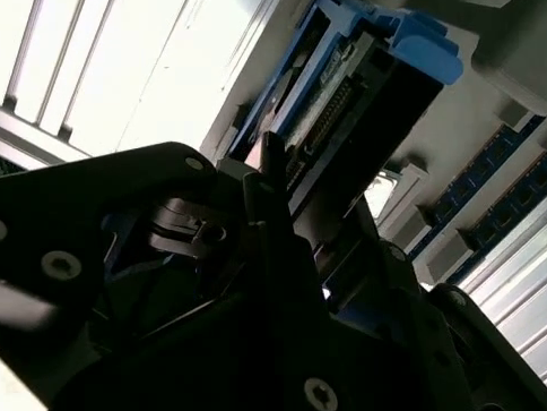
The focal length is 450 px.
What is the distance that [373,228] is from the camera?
0.445 ft

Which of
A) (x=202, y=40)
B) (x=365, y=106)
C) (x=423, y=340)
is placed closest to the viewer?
(x=423, y=340)

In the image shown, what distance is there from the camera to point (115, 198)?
0.088 meters

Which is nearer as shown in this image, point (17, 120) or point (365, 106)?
point (365, 106)

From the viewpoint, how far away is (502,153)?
27.0 cm

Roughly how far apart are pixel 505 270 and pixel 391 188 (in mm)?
129

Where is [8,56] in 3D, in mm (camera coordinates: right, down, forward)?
(-170, -96, 282)

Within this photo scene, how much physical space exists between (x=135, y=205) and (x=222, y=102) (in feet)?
0.686

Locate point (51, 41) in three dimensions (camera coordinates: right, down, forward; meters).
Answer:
(-0.139, -0.103, 0.277)

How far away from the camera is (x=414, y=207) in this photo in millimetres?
308

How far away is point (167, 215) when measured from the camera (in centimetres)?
10.6

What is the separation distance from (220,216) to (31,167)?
264 mm

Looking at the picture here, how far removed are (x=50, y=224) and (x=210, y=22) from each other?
224 millimetres

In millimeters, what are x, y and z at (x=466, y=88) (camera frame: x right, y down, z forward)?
(116, -70, 271)

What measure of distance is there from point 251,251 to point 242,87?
20.2cm

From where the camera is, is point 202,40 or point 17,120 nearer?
point 202,40

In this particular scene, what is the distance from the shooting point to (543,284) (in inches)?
13.69

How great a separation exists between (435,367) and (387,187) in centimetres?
21.6

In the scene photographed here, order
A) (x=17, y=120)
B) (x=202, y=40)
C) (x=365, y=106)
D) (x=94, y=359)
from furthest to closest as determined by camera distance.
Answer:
(x=17, y=120) → (x=202, y=40) → (x=365, y=106) → (x=94, y=359)

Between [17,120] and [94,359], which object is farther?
[17,120]

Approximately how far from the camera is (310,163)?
132 millimetres

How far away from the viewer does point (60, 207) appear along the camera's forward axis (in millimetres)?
79

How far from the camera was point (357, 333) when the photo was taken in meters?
0.090
